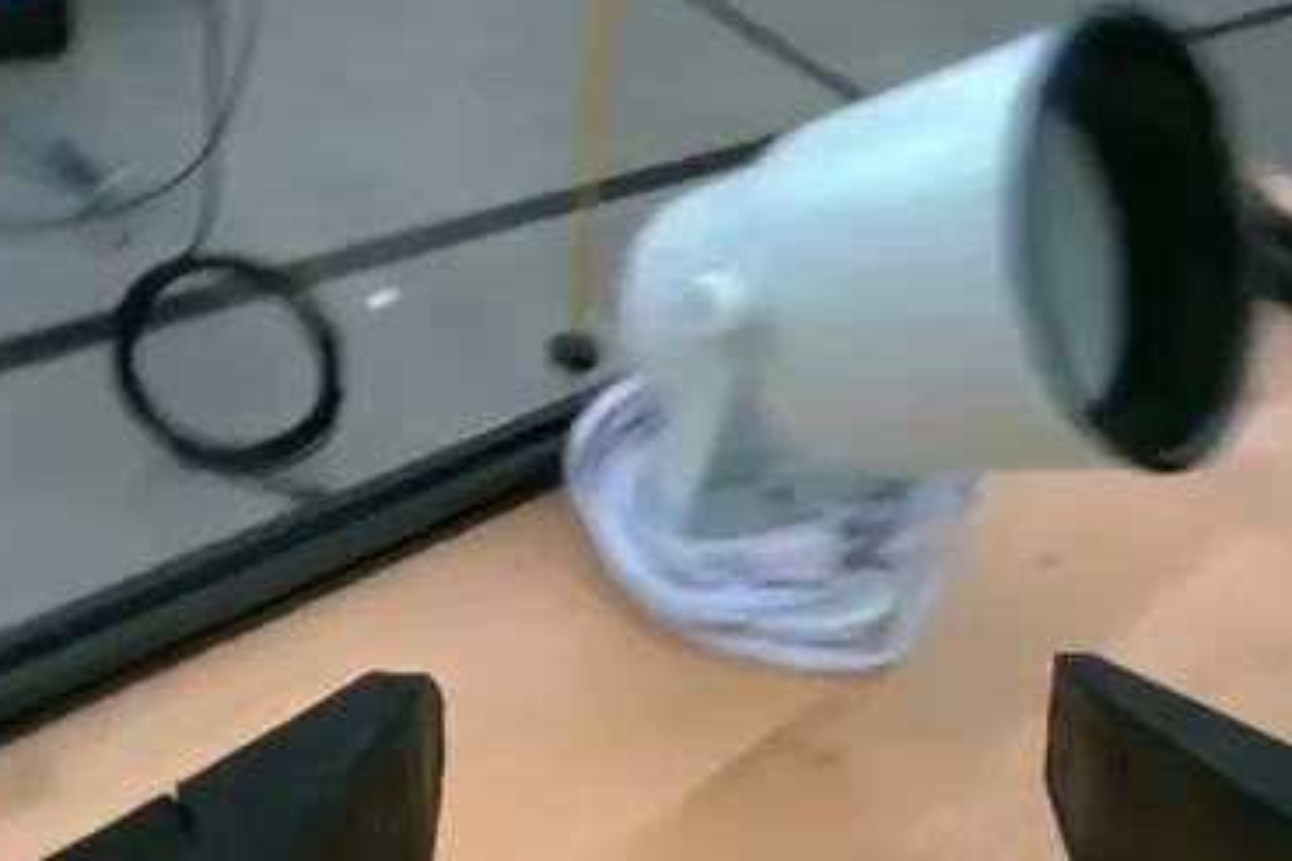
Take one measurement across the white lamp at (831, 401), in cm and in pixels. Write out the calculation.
Actual span ≈ 20.0 cm
Endpoints: (596, 538), (1235, 167)
Span in pixels = √((1235 − 596)² + (538 − 167)²) = 739 px
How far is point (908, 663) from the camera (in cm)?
36.7
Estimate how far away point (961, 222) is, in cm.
24.2
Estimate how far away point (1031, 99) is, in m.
0.236
